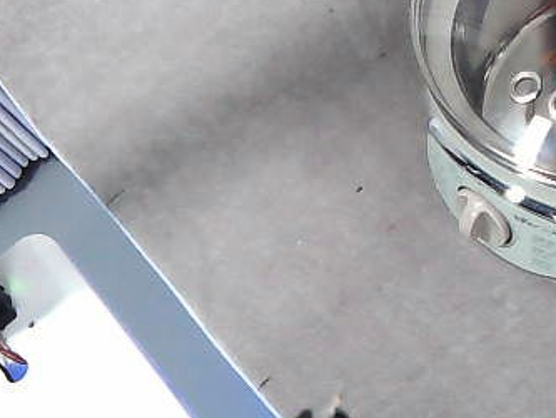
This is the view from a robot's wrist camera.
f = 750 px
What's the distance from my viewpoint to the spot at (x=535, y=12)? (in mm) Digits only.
501
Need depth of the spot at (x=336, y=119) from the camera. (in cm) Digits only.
59.8
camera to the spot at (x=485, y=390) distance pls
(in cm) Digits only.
45.0
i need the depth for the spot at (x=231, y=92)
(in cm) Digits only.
65.0
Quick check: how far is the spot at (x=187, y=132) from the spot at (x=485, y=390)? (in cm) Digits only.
33.0
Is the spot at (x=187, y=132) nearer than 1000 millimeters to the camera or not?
Yes.
